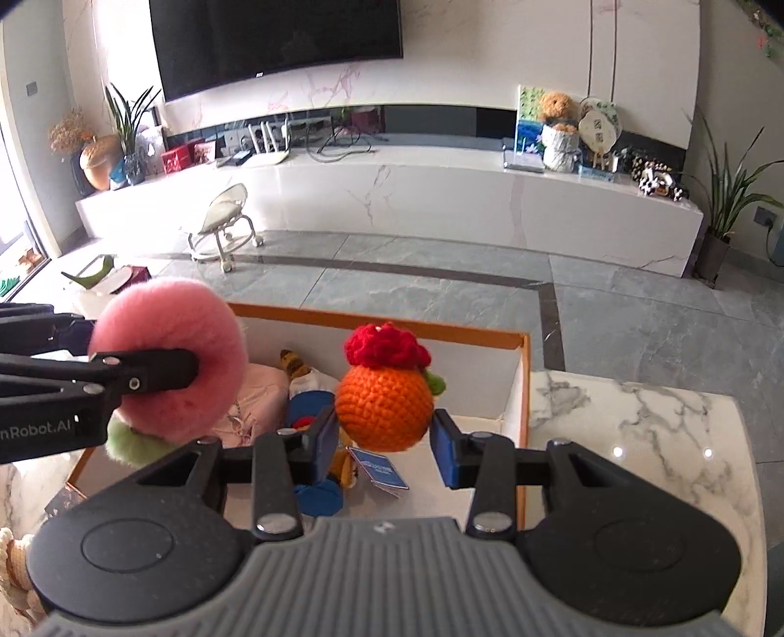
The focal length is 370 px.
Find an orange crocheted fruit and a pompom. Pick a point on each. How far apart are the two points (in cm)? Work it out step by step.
Orange crocheted fruit: pixel (385, 405), depth ≈ 12.0 cm
Pompom: pixel (374, 346), depth ≈ 12.6 cm
Difference in the image plane ≈ 2.0 cm
Depth difference = 12.6 - 12.0 = 0.6 cm
Distance = √(difference in the image plane² + depth difference²) = √(2.0² + 0.6²) = 2.1 cm
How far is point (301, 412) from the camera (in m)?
0.30
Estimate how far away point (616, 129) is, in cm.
102.1
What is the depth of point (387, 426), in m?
0.12
